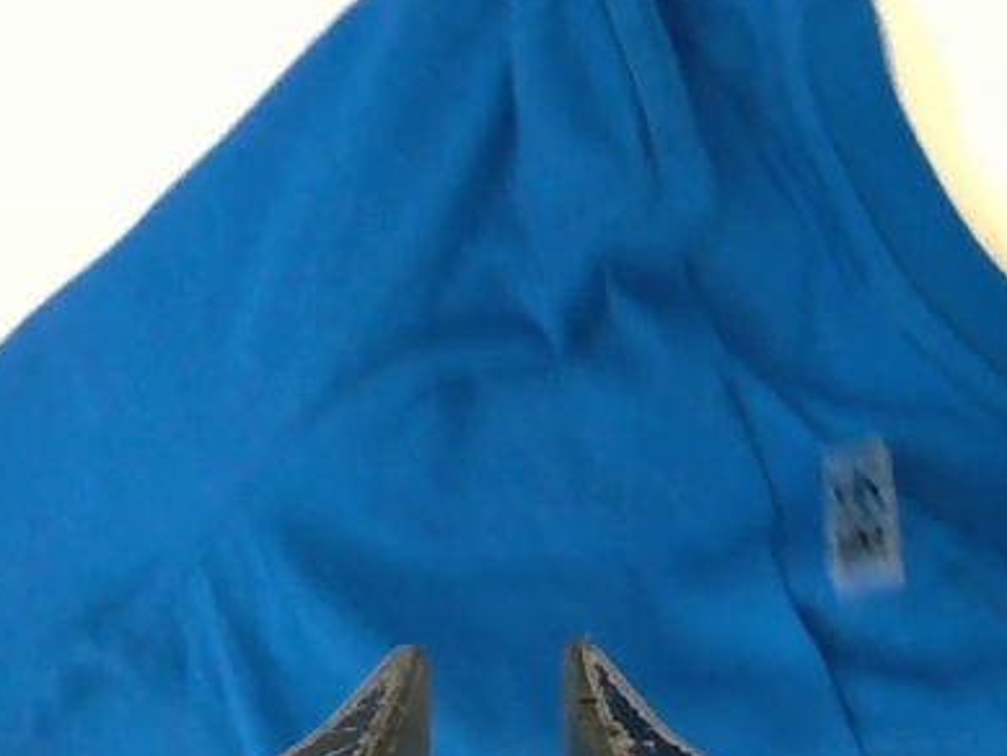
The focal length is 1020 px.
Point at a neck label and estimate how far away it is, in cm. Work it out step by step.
Location: (865, 513)
Opposite edges: (857, 444), (866, 591)
Apparent span = sqrt((866 - 857)^2 + (591 - 444)^2) = 147 px
Physical span: about 3.6 cm
Distance = focal length * physical span / apparent span = 1020 * 3.6 / 147 = 25.0 cm
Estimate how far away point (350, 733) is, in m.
0.10
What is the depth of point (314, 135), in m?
0.25
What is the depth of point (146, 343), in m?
0.28
